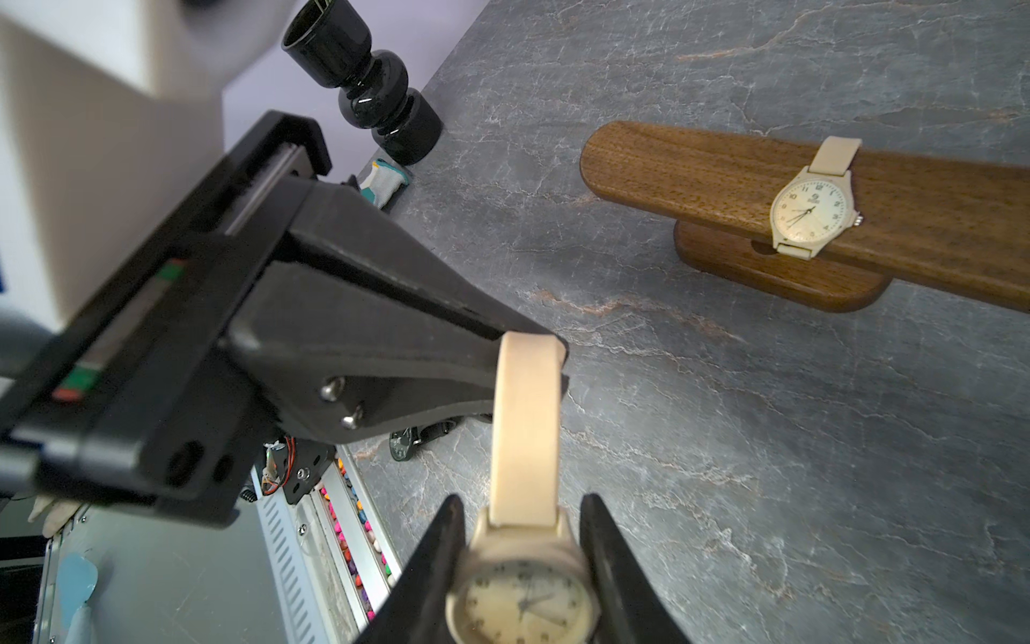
**Going to the watch near <813, 213> after the beige strap near <527, 396>, would the gripper head left or right?**
Right.

**If air were blown at the watch near <813, 213> from the photo's middle outward, which way would the watch near <813, 213> be pushed, right or left?**
Right.

